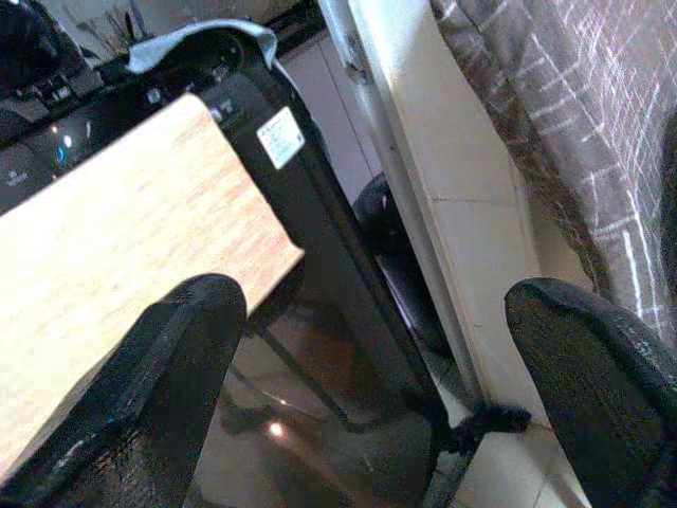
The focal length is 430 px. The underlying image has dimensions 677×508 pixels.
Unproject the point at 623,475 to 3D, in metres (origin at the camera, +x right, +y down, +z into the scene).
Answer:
(0.044, 0.035, 0.067)

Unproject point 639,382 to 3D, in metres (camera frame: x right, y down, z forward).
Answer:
(0.043, 0.019, 0.062)

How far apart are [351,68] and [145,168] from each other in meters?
0.30

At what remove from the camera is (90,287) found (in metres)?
0.32

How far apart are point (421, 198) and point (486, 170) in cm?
11.5

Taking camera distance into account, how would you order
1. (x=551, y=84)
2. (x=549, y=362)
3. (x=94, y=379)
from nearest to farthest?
1. (x=94, y=379)
2. (x=549, y=362)
3. (x=551, y=84)

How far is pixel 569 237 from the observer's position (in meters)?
0.34

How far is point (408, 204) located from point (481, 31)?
14.99 inches

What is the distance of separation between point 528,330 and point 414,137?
18.39 inches

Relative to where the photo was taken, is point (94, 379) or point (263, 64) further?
point (263, 64)

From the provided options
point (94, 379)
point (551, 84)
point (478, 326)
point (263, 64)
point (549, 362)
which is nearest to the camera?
point (94, 379)

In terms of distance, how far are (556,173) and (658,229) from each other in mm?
78

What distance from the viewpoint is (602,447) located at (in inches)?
2.85

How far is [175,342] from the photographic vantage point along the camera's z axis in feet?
0.23

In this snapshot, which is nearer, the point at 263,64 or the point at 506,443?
the point at 263,64

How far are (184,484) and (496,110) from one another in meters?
0.31

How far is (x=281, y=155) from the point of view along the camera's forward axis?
44.9 cm

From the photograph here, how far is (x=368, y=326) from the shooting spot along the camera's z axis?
615 millimetres

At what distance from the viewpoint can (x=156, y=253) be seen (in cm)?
34.5

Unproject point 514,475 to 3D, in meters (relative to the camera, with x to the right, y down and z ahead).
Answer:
(0.306, 0.392, 0.759)

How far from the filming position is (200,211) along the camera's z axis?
364 mm

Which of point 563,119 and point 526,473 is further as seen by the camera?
point 526,473

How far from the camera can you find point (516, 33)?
0.26 metres
